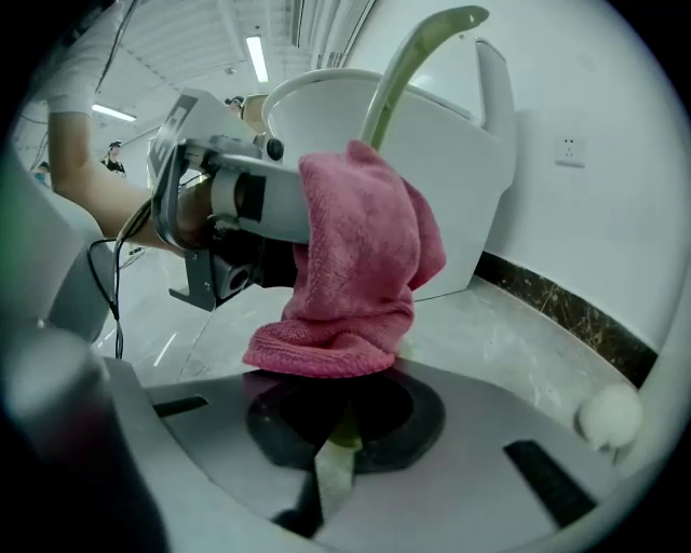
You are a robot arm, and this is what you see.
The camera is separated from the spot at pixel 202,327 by 25.2 centimeters.
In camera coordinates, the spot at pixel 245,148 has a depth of 10.1 centimeters.
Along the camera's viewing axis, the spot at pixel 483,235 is 34.0 centimeters out.
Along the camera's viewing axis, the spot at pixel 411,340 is 27.0 centimeters out.
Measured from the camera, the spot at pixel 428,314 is 33.6 centimeters away.
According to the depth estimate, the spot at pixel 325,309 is 7.7 centimeters from the camera.
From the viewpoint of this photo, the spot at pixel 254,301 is 34.7 centimeters away.
